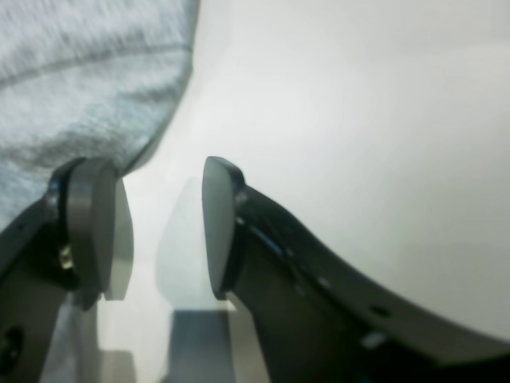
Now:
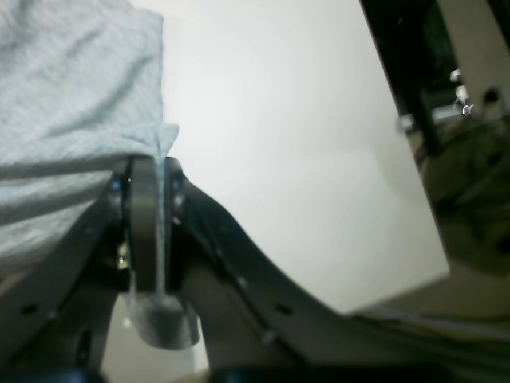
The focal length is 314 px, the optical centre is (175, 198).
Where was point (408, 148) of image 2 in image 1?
out of view
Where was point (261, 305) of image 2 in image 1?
on the gripper
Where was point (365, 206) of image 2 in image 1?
out of view
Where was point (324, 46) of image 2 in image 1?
out of view
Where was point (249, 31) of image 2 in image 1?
out of view
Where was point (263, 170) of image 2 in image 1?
[426, 8]
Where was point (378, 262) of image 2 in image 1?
out of view
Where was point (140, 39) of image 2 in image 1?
out of view
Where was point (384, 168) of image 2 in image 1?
out of view
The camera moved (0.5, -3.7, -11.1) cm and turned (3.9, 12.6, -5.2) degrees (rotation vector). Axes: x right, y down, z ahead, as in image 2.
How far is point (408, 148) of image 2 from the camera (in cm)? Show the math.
In image 1: out of view, so can't triangulate
Depth ≈ 31.4 cm
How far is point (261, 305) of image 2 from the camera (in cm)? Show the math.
In image 1: it moves with the camera, so can't triangulate
Depth ≈ 5.8 cm
